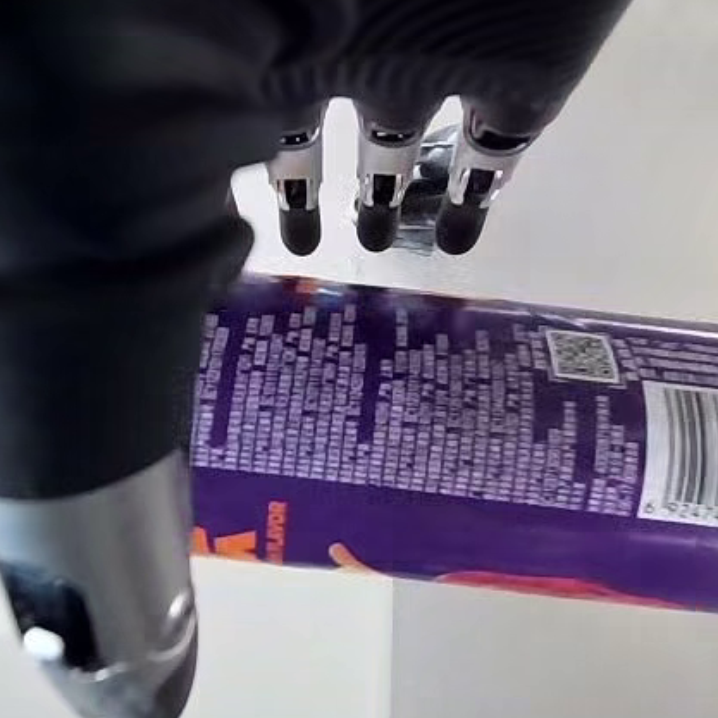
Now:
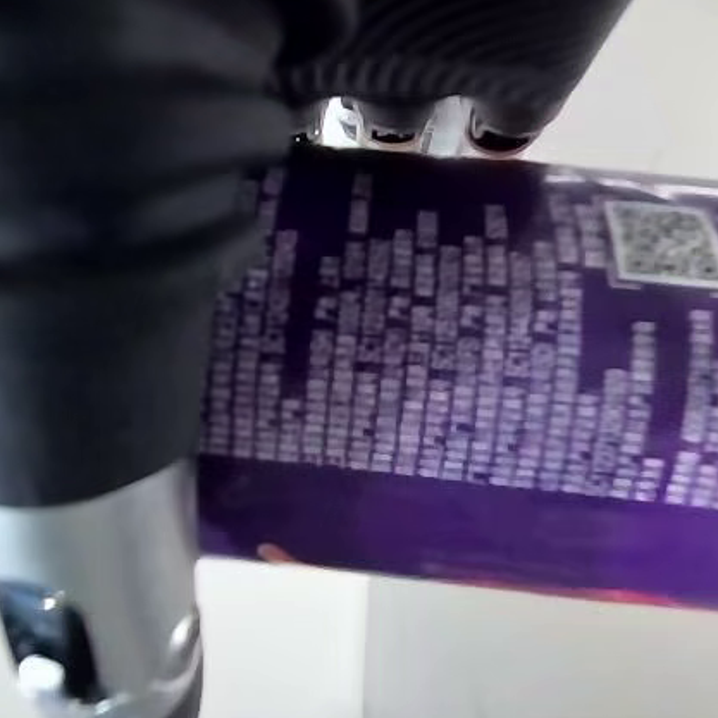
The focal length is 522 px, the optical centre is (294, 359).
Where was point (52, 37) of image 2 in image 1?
on the gripper
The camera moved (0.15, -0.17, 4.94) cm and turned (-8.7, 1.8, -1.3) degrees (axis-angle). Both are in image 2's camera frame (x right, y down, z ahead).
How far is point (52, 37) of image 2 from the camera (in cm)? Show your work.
Match in image 1: it moves with the camera, so can't triangulate
Estimated depth ≈ 3.9 cm
